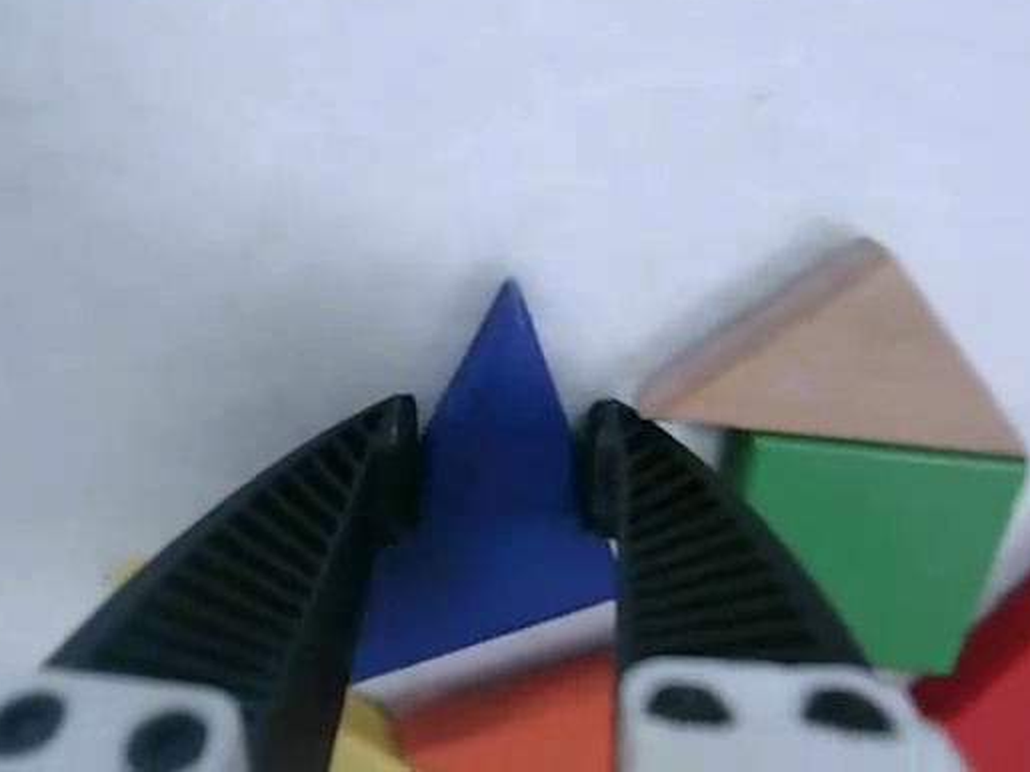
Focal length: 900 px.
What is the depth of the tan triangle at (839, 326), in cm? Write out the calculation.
Physical size ≈ 2.3 cm
Endpoints: (829, 437), (848, 242)
Apparent size = √((848 - 829)² + (437 - 242)²) = 196 px
Distance = focal length · physical size / apparent size = 900 · 2.3 / 196 = 10.6 cm
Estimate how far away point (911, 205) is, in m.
0.103
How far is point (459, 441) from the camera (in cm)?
11.4
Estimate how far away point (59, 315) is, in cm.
11.1
